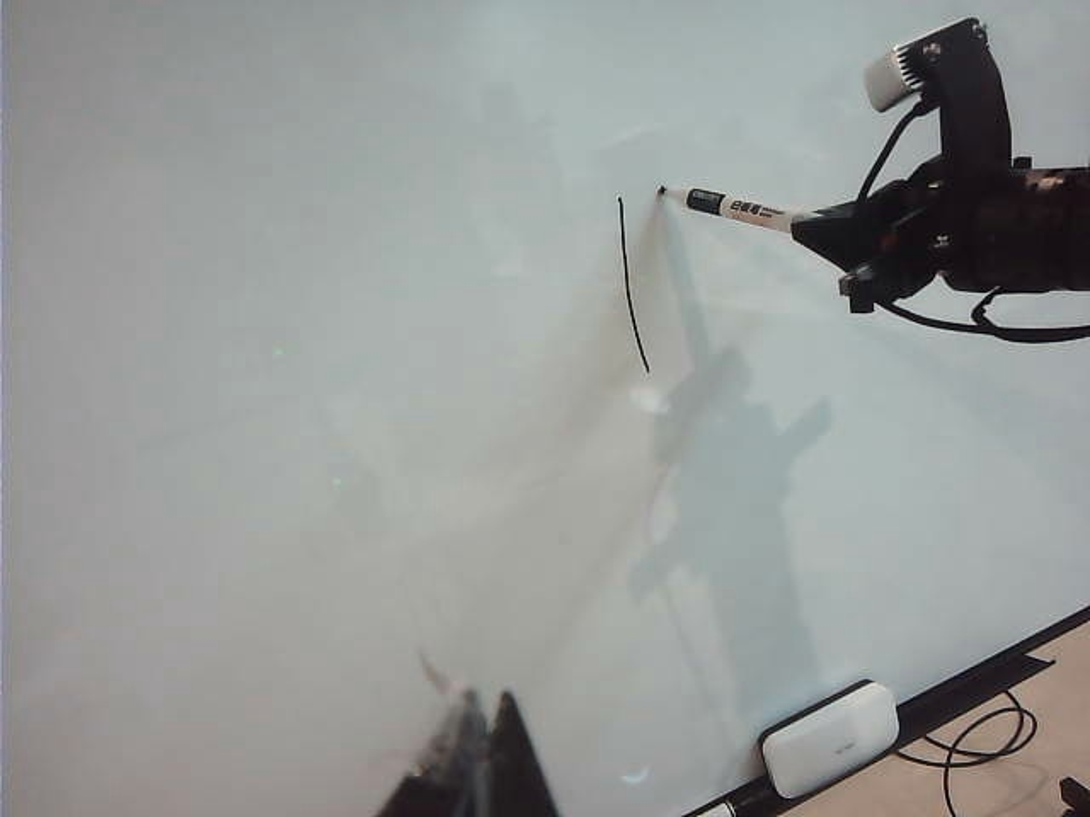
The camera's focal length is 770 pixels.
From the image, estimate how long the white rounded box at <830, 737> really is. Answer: Best guess, 0.135 metres.
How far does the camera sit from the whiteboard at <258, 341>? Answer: Roughly 0.504 metres from the viewpoint.
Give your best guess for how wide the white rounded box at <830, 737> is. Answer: About 0.066 metres, judging by the image.
